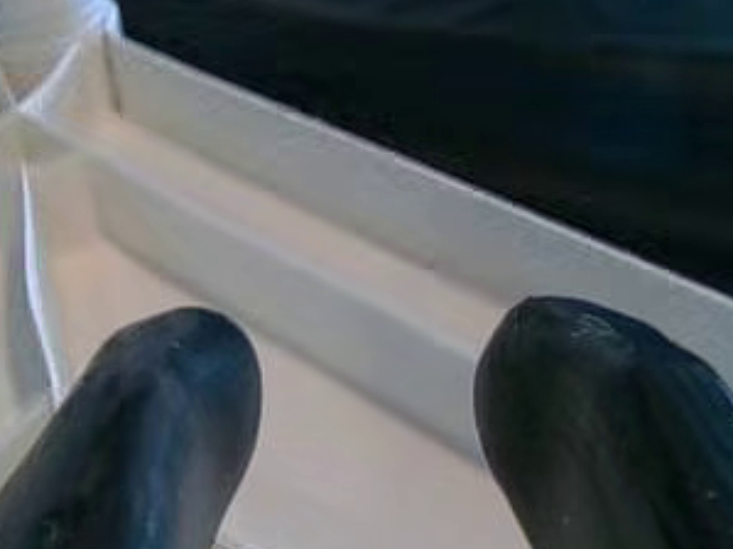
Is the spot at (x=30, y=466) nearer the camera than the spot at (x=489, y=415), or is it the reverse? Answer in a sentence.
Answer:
The nearer to the camera, of the spot at (x=30, y=466) and the spot at (x=489, y=415), is the spot at (x=30, y=466).
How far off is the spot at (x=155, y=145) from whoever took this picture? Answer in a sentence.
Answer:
The distance from the camera to the spot at (x=155, y=145) is 28.4 cm.
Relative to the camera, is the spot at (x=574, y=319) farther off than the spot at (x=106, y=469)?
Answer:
Yep.
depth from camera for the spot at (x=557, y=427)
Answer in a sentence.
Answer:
The range from the camera to the spot at (x=557, y=427) is 8.4 cm.
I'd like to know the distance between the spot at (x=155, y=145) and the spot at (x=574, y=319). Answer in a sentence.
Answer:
distance from the spot at (x=155, y=145) to the spot at (x=574, y=319) is roughly 21.4 cm
